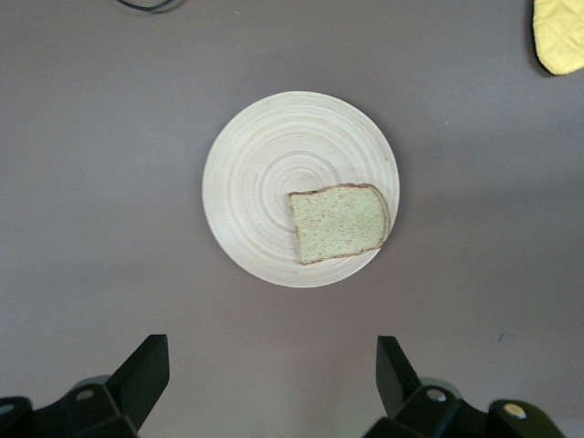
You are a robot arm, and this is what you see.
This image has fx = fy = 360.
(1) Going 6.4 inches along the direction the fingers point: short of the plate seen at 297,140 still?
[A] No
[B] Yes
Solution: B
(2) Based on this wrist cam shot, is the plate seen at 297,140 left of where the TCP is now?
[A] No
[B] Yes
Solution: A
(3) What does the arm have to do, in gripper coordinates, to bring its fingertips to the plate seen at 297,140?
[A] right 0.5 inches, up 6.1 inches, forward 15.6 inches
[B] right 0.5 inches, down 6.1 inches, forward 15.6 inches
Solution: A
